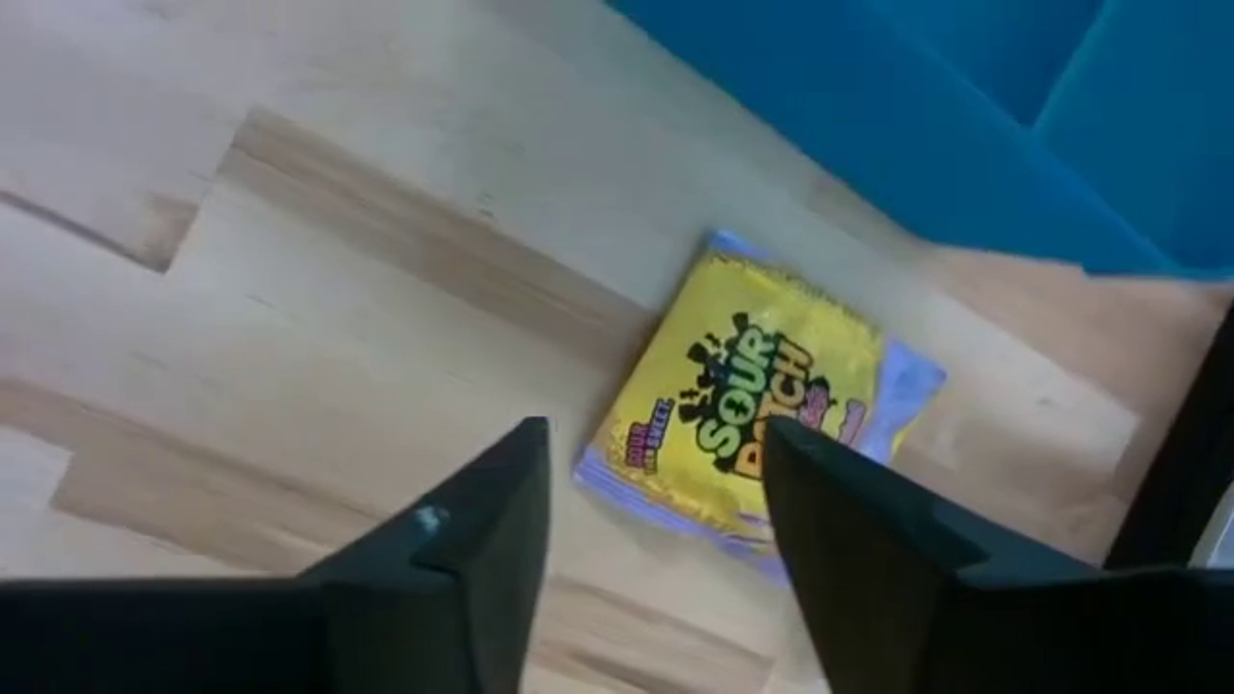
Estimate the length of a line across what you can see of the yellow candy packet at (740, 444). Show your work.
Physical span ~ 7.2 cm
Edge pixels: (685, 531), (833, 301)
Apparent span = sqrt((833 - 685)**2 + (531 - 301)**2) = 274 px
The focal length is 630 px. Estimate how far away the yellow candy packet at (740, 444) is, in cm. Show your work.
Depth = focal length * physical span / apparent span = 630 * 7.2 / 274 = 16.6 cm
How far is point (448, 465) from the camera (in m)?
0.157
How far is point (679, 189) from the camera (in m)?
0.162
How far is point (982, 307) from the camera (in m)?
0.184
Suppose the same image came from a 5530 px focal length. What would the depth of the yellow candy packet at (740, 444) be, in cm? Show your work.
Depth = focal length * physical span / apparent span = 5530 * 7.2 / 274 = 145.3 cm
